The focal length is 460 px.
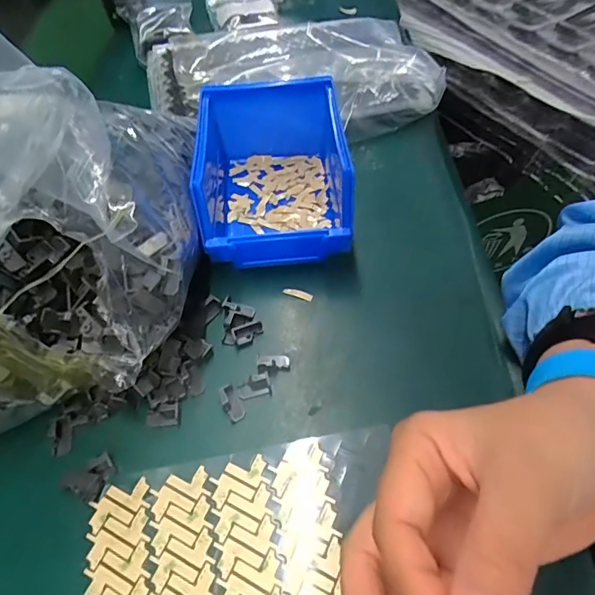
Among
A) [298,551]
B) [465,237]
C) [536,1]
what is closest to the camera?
[298,551]

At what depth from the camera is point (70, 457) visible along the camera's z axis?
0.267m

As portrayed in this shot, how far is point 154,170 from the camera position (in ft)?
0.899

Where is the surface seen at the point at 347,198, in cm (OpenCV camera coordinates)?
(3.4, -6.7, 30.9)

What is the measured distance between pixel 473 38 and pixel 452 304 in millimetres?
412

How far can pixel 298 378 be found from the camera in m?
0.293

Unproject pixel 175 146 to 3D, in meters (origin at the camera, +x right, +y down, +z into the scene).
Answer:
(-0.085, -0.105, 0.319)

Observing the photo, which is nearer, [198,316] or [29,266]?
[29,266]

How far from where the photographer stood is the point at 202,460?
0.879 ft

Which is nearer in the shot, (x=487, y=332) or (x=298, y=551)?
(x=298, y=551)

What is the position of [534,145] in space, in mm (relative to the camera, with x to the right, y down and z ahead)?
(294, -188, 568)

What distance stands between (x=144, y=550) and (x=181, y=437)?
0.061 m

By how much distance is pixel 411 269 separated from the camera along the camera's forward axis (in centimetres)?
34.8

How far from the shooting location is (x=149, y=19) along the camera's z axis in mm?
512

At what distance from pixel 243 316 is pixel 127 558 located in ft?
0.503

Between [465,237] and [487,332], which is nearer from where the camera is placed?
[487,332]

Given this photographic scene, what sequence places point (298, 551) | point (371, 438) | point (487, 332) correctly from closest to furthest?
point (298, 551) < point (371, 438) < point (487, 332)

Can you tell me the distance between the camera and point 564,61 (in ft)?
1.604

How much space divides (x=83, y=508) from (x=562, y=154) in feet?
1.941

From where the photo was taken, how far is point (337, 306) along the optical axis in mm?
326

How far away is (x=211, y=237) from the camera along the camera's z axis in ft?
1.022

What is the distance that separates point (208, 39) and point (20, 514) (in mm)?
472

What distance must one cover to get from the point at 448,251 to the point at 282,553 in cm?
23.7
